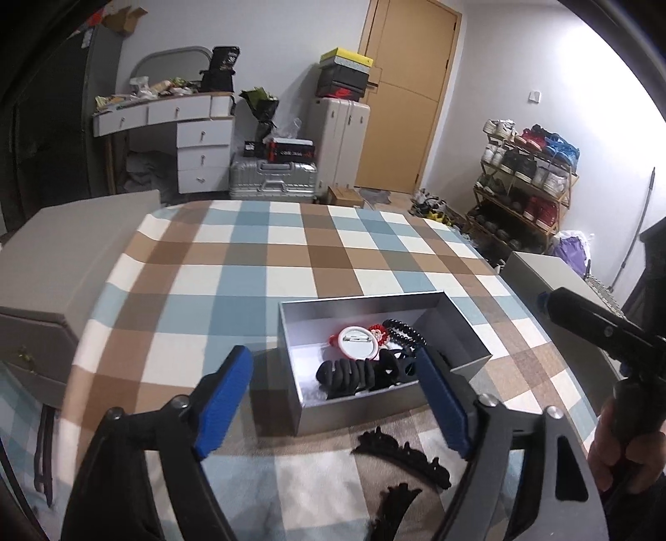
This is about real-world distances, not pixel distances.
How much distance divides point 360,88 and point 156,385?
70.83 inches

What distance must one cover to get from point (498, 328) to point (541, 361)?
3.91 inches

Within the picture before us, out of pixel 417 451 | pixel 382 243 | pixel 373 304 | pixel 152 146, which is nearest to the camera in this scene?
pixel 417 451

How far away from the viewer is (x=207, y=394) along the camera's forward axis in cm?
7.3

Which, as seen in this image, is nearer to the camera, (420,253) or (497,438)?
(497,438)

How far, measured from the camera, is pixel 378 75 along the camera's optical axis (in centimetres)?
155.2

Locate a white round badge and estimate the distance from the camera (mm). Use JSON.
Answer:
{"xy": [358, 343], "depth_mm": 244}

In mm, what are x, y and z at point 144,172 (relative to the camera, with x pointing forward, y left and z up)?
(1246, 1265, 745)

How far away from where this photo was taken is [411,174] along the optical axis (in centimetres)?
225.5

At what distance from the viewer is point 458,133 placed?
180.3cm

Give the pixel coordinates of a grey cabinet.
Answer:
[54,258]

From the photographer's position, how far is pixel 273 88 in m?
1.442

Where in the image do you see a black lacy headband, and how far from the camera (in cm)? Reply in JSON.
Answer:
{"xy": [403, 454], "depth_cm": 17.4}

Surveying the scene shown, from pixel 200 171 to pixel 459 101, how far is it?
7.298 feet

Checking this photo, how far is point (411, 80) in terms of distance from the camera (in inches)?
63.82

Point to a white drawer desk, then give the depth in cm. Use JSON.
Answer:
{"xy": [199, 141], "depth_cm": 117.5}

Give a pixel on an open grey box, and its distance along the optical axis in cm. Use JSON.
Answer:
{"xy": [362, 301], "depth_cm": 23.9}

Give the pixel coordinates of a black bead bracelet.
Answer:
[406,332]

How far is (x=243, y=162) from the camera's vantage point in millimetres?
1180

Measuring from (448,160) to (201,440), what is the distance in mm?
2517

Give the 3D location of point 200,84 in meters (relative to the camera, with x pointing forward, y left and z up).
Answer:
(1.052, 0.821, 1.229)

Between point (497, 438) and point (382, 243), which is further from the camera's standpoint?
point (382, 243)

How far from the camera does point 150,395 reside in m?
0.172
